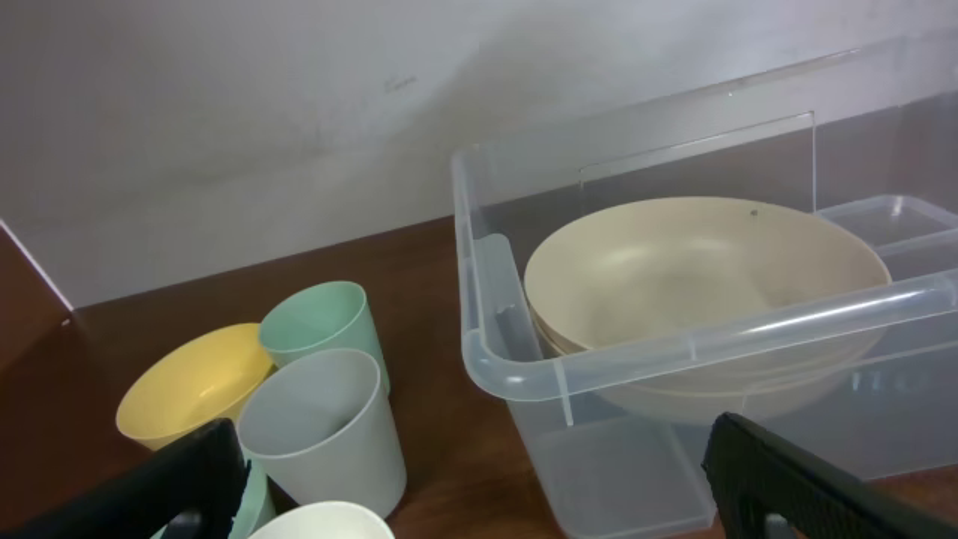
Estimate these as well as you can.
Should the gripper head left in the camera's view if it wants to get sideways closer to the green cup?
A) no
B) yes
B
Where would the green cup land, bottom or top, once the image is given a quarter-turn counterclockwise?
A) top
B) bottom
B
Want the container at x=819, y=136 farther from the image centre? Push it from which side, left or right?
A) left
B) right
A
